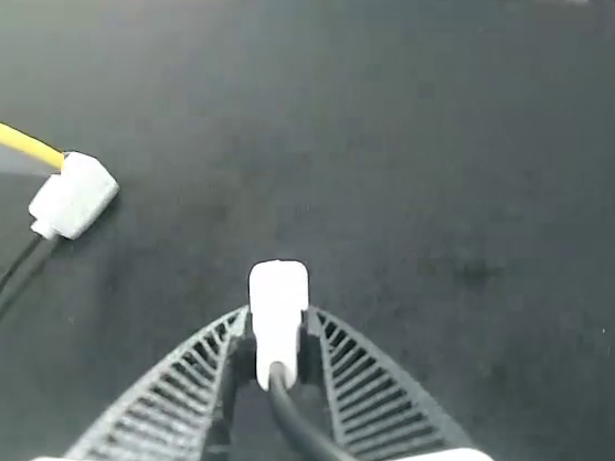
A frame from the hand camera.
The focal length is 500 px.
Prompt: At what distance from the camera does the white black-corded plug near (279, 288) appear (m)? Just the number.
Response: 0.124

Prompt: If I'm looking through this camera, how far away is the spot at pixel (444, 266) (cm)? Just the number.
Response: 25.0

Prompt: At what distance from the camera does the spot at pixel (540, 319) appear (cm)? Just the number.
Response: 22.6

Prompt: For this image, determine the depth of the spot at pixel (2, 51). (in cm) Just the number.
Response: 46.3

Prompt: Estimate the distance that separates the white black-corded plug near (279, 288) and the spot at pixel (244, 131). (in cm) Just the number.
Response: 22.8

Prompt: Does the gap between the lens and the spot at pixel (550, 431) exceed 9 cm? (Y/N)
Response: Y

